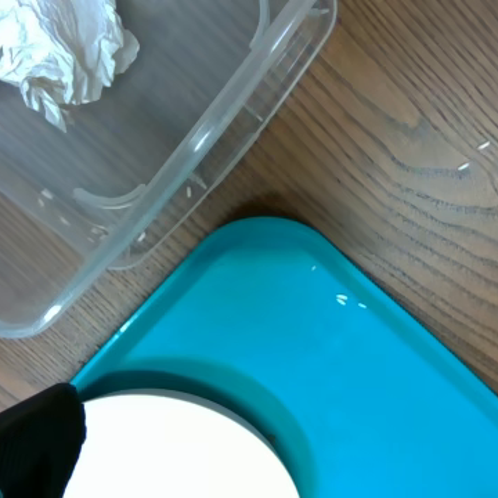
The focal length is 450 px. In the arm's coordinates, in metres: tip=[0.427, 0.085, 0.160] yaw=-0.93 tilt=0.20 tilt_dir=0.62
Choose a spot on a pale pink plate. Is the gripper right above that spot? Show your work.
Pale pink plate: at (176, 454)
Going straight down, the gripper lands at: (297, 238)
Error right in the picture: about -0.075 m
Error up in the picture: about -0.137 m
Picture right, in the arm's axes = (cos(yaw), sin(yaw)) = (cos(-0.93), sin(-0.93)) = (0.598, -0.802)
Picture up, in the arm's axes = (-sin(yaw), cos(yaw)) = (0.802, 0.598)
Move = error right * picture right + error up * picture up = -0.075 * (0.598, -0.802) + (-0.137) * (0.802, 0.598) = (-0.155, -0.022) m
New position = tip + move = (0.427, 0.085) + (-0.155, -0.022) = (0.272, 0.063) m
Distance to move = sqrt((-0.155)^2 + (-0.022)^2) = 0.157 m
Lined up (within 0.02 m)? 0.157 >= 0.02, so no
